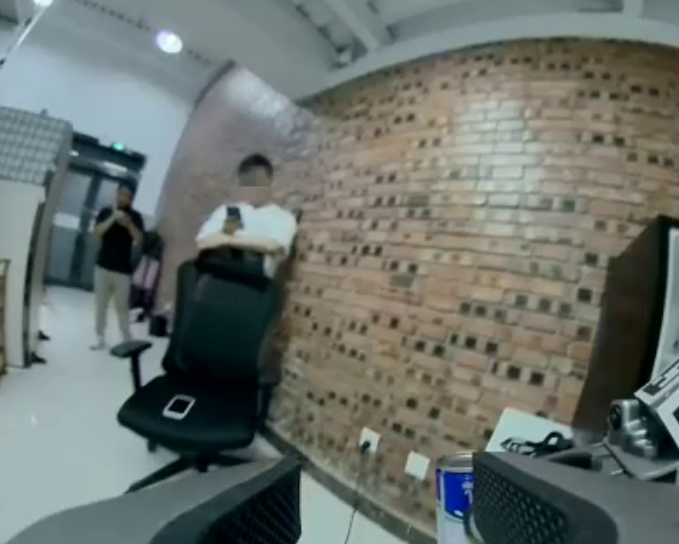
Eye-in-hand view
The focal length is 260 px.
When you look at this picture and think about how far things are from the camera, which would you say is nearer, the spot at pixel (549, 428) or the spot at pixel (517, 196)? the spot at pixel (549, 428)
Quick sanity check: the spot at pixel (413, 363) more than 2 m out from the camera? no
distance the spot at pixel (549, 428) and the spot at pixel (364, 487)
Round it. 0.87 m
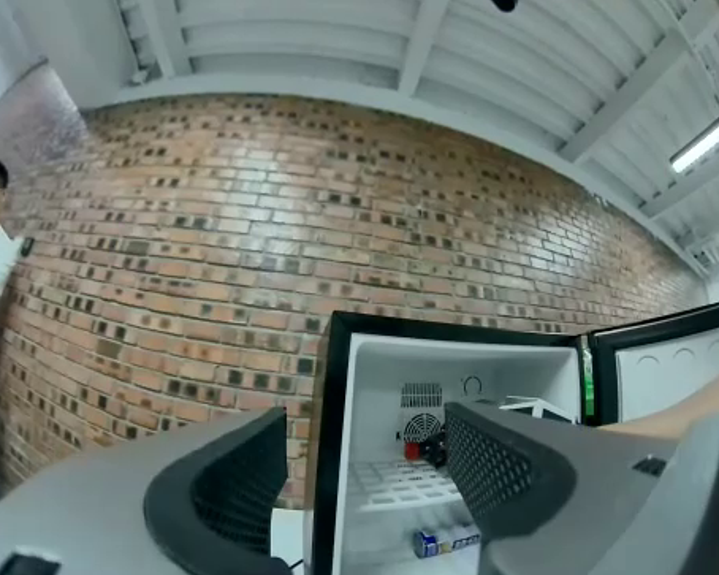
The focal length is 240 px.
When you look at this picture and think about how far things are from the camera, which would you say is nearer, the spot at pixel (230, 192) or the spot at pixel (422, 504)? the spot at pixel (422, 504)
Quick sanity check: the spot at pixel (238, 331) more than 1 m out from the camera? no
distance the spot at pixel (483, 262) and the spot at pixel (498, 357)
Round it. 0.71 m
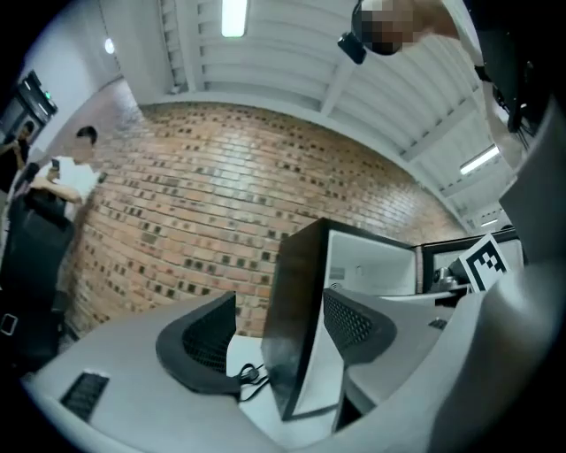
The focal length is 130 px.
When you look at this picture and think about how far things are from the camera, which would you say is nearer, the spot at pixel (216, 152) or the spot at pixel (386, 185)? the spot at pixel (216, 152)
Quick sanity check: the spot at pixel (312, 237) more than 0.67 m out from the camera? no
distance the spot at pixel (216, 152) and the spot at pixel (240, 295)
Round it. 0.92 m
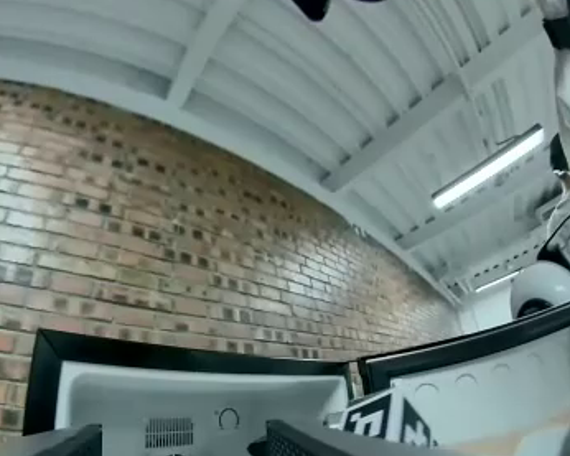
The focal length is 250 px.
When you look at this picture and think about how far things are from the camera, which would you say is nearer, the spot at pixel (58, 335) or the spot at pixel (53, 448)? the spot at pixel (53, 448)
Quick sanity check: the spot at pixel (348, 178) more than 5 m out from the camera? no
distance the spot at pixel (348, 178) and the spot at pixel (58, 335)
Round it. 2.43 m
